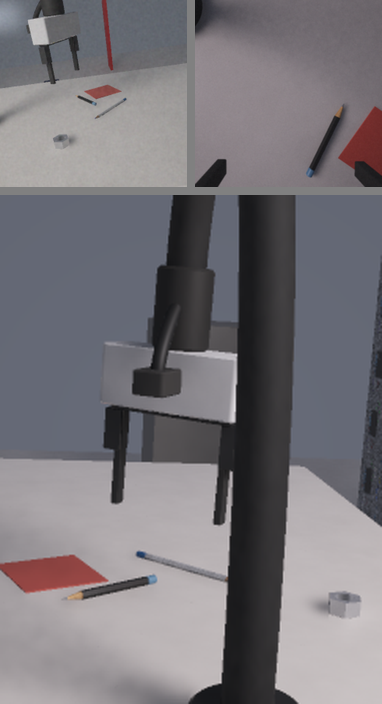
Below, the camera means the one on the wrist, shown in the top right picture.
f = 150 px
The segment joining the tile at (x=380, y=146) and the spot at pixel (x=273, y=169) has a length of 17 cm.
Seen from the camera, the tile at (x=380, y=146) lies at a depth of 24 cm.
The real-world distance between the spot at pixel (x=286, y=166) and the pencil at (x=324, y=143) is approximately 7 cm.
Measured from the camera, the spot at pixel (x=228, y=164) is 22 cm away.
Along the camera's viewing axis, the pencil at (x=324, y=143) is 23 cm out.
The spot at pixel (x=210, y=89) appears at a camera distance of 22 cm.
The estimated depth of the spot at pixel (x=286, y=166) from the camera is 23 cm.
